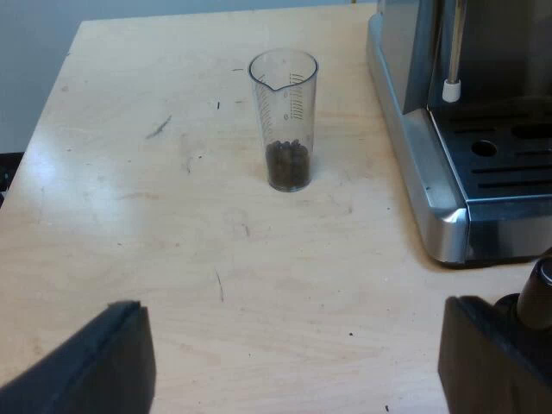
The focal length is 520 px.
Prompt: Does the spot at pixel <511, 174> lie beyond 28 centimeters of the camera?
1: No 2: Yes
Response: 2: Yes

Prompt: How much distance separates the camera from the spot at pixel <97, 341>?
1: 15 centimeters 2: 9 centimeters 3: 4 centimeters 4: 6 centimeters
Response: 2: 9 centimeters

Prompt: What's the straight distance from the spot at pixel <346, 183> over to the spot at pixel <404, 70>?
1: 10 centimeters 2: 23 centimeters
Response: 1: 10 centimeters

Prompt: Which object, the spot at pixel <21, 190> or the spot at pixel <254, 67>, has more distance to the camera?
1: the spot at pixel <254, 67> 2: the spot at pixel <21, 190>
Response: 2: the spot at pixel <21, 190>

Prompt: Say the depth of the spot at pixel <319, 27>.
1: 65 centimeters 2: 134 centimeters 3: 15 centimeters 4: 31 centimeters
Response: 1: 65 centimeters

Prompt: Tell me how far into the scene the spot at pixel <346, 183> sits, measured from the camera.
1: 46 centimeters 2: 108 centimeters 3: 70 centimeters
Response: 1: 46 centimeters

